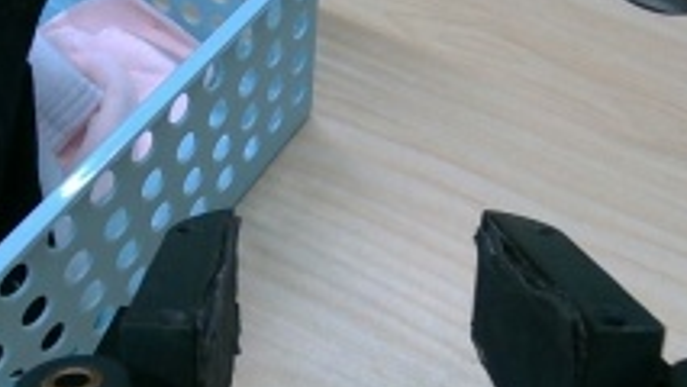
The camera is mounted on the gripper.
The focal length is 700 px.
Compute the depth of pixel <159, 211> in camera coordinates. A rough figure will do. Write numbers in words.
Twenty centimetres.
Estimate the real-world distance between pixel <362, 104> and pixel <159, 211>. A rough figure will do. Write numbers in words.
Eleven centimetres.
Identify the one closer to the camera: pixel <295, 88> or the basket wall at <146, 214>.
The basket wall at <146, 214>.
Estimate, in the real 3D scene, the distance from pixel <172, 162> to pixel <672, 285>. A rough figure will do. Write numbers in words.
Seventeen centimetres.
For this image, determine the depth of pixel <362, 104>. A rough figure will do. Write numbers in words.
Twenty-eight centimetres.
9 centimetres — is pixel <172, 162> closer than that to the camera?
Nope.
